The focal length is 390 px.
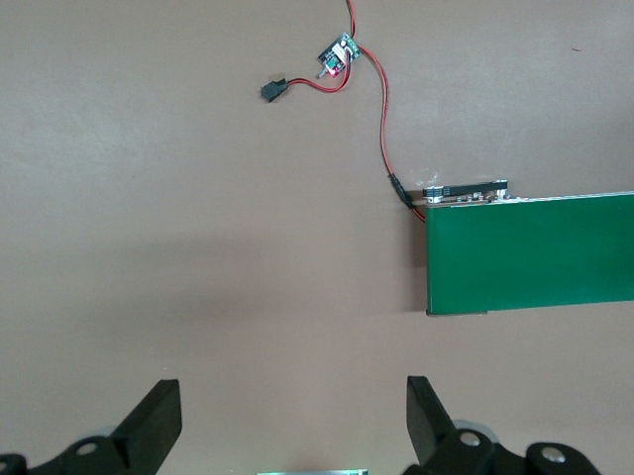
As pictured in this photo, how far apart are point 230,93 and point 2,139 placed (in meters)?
0.34

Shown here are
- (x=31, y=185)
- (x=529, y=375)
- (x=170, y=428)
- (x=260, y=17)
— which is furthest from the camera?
(x=529, y=375)

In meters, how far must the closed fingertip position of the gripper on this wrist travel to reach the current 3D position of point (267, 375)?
0.50

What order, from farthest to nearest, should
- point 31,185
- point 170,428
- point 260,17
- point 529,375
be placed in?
point 529,375 > point 31,185 > point 260,17 > point 170,428

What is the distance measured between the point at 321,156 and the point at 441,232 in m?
0.20

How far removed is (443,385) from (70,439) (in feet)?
2.10

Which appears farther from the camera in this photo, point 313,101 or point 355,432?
point 355,432

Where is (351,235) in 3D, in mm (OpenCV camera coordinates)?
(47, -10, 582)

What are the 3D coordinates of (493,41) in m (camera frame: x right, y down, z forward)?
(0.239, -0.277, 0.523)

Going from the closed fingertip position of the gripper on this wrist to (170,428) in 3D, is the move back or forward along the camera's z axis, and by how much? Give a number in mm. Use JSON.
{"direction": "back", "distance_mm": 23}

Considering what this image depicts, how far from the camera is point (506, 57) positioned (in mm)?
528

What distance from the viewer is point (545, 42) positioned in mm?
523

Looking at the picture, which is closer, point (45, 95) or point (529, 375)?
point (45, 95)

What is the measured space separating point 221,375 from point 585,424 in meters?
0.61

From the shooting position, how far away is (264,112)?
547mm

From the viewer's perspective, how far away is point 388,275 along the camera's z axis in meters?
0.59

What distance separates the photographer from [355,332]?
2.008ft

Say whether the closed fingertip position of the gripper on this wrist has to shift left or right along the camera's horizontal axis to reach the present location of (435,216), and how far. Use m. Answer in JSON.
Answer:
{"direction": "right", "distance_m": 0.162}

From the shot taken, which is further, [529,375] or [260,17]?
[529,375]

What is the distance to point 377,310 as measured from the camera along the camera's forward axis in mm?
604

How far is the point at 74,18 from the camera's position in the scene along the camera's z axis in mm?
524

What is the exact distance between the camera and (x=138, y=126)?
55.2 cm

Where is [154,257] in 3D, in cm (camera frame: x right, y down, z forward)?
(-25.7, 2.5, 59.1)

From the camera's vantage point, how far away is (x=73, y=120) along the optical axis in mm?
551

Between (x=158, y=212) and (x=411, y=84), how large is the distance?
1.356ft

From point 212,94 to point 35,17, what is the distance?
0.26 meters

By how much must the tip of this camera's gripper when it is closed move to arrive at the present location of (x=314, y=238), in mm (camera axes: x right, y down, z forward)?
(2, -67, 419)
